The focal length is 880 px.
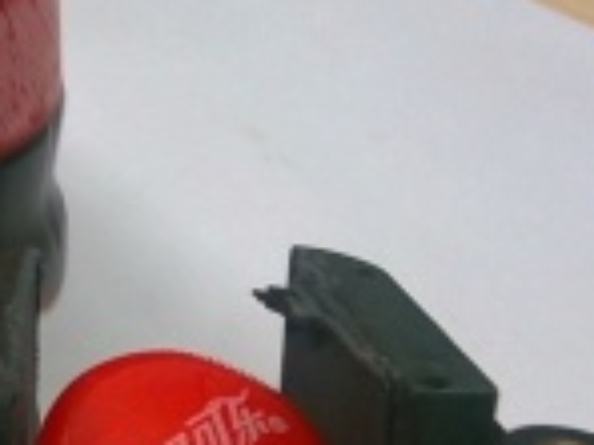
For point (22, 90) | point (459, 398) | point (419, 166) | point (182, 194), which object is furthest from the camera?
point (419, 166)

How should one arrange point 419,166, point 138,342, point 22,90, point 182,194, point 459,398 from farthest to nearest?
point 419,166 → point 182,194 → point 138,342 → point 22,90 → point 459,398

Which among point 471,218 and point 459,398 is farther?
point 471,218

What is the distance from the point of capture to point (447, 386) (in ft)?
0.255

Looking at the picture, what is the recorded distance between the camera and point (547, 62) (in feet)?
1.444

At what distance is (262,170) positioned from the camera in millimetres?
360

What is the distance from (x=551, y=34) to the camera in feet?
1.499

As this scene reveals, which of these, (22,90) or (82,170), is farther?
(82,170)

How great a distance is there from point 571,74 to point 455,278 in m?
0.148

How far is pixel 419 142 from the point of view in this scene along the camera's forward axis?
0.385 m

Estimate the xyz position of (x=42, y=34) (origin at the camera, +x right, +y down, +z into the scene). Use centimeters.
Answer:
(-4.6, -3.5, 15.5)

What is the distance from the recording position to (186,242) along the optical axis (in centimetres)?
32.6

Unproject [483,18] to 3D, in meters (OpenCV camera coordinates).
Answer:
(0.086, -0.099, 0.462)

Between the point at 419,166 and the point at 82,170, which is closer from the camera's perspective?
the point at 82,170

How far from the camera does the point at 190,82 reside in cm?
39.5

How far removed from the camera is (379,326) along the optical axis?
3.43 inches

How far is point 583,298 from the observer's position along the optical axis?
0.336 m

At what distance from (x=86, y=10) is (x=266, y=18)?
3.49 inches

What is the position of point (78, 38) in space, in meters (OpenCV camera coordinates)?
(-0.104, -0.089, 0.409)

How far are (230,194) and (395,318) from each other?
261 millimetres

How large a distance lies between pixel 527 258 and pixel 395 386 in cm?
27.8

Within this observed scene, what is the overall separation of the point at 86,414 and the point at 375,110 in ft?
1.070
